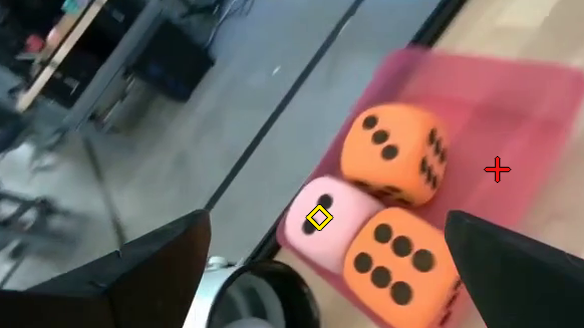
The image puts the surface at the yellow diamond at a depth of 0.31 m.
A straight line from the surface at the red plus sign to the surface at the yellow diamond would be 0.18 m long.
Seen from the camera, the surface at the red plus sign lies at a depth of 0.32 m.
